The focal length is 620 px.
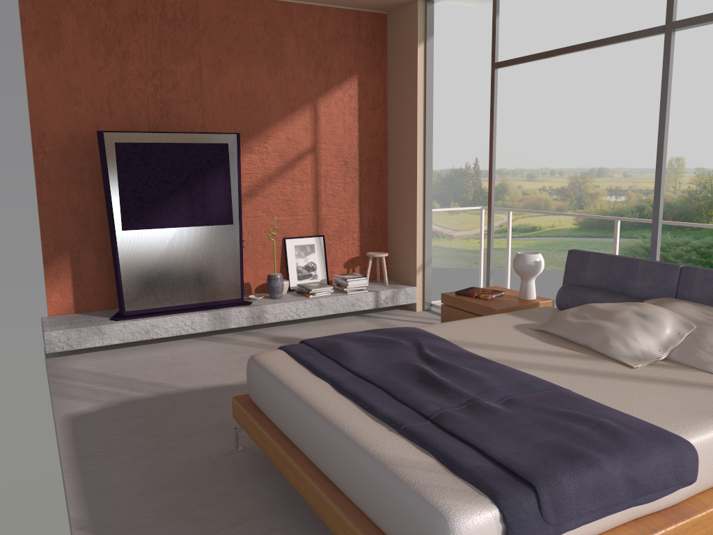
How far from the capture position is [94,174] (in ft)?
17.9

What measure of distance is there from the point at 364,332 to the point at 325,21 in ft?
13.0

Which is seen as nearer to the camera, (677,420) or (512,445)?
(512,445)

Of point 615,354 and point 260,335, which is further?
point 260,335

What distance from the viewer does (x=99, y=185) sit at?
5473mm

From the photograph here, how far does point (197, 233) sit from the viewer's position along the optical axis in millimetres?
5500

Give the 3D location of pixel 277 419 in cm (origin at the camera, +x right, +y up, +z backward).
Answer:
(-37, -71, -288)

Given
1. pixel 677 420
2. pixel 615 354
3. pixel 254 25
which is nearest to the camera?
pixel 677 420

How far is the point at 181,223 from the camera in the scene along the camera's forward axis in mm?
5425

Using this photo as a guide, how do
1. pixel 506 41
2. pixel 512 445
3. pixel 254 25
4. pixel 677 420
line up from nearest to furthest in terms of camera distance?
pixel 512 445
pixel 677 420
pixel 254 25
pixel 506 41

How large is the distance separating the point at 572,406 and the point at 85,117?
470 cm

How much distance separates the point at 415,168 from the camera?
6387 mm

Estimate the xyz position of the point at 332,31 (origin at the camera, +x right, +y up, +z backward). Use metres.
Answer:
(-0.25, 2.41, -6.32)

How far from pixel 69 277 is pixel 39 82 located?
65.5 inches

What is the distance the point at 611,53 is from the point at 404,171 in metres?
17.9

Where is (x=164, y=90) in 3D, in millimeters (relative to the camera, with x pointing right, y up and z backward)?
(-1748, 1615, -5626)

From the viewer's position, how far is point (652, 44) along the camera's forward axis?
20910mm

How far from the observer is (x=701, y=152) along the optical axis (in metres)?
21.2

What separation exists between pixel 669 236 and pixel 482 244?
1774 centimetres

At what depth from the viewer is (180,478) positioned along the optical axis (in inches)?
123

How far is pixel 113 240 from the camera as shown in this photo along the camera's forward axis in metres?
5.19

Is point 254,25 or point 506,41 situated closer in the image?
point 254,25

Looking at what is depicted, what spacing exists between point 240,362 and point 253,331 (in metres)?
0.95
